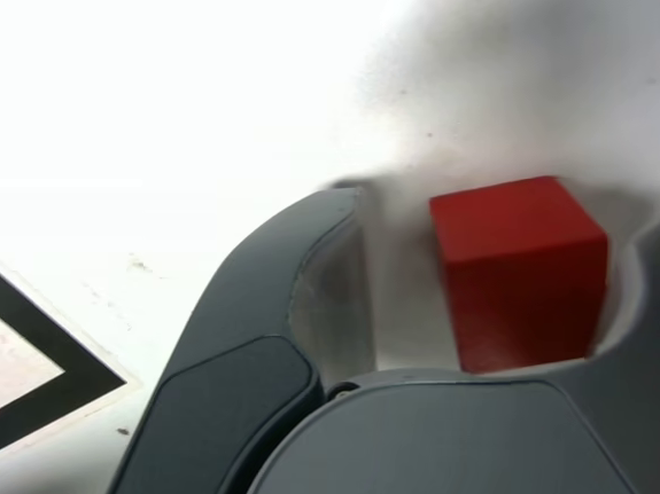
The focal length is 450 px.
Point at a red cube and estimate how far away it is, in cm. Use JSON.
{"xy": [519, 269], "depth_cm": 11.0}
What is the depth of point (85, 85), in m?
0.132
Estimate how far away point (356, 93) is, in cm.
13.2
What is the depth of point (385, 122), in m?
0.135
